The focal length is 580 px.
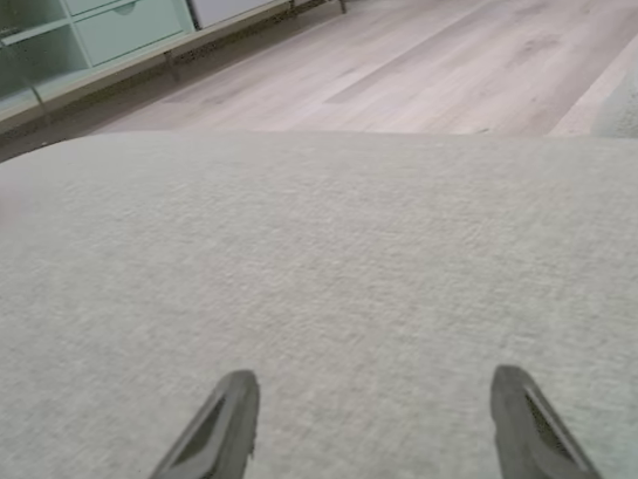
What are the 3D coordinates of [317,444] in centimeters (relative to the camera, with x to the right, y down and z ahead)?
(0.0, 4.4, 12.0)

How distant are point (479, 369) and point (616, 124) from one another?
362mm

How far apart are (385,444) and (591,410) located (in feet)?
0.139

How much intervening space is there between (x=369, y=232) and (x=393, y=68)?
71.61 inches

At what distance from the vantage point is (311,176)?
0.268 m

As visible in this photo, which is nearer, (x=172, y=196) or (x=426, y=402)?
(x=426, y=402)

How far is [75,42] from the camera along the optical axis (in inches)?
79.06

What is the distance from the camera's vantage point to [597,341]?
0.413 feet

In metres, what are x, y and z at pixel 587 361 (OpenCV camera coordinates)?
(0.059, 0.026, 0.121)

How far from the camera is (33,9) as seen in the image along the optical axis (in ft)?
6.570

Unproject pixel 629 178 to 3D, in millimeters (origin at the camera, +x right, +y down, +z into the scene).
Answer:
(108, -21, 198)

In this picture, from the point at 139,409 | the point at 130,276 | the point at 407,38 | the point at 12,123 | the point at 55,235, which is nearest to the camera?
the point at 139,409

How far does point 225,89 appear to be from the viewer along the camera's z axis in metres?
2.188

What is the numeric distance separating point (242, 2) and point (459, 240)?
2.516 meters

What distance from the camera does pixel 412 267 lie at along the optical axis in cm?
17.4

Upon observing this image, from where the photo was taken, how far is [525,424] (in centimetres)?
8.4

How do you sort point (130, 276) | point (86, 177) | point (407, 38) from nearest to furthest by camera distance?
point (130, 276), point (86, 177), point (407, 38)

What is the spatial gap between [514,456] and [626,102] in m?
0.414

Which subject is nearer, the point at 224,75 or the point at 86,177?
the point at 86,177

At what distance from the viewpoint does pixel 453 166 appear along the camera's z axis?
0.802 feet

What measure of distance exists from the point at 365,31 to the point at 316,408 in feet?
8.472

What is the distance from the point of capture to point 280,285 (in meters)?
0.183

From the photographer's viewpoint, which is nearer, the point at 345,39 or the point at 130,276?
the point at 130,276
